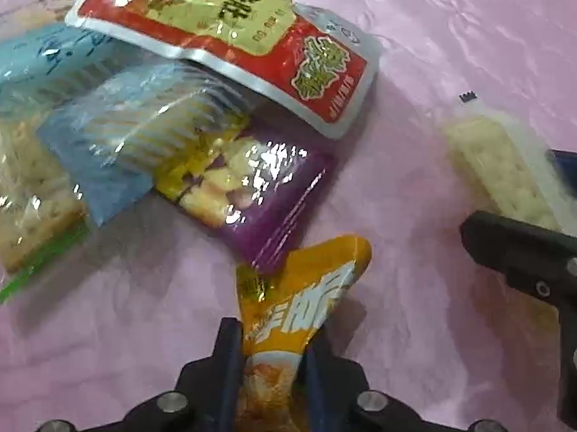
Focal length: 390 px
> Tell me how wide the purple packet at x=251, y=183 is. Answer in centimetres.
4.8 cm
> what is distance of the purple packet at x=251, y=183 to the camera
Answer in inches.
5.3 in
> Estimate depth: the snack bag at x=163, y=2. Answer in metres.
0.141 m
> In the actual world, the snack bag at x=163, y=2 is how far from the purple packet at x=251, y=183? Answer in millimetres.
91 mm
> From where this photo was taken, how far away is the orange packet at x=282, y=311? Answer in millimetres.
117 mm
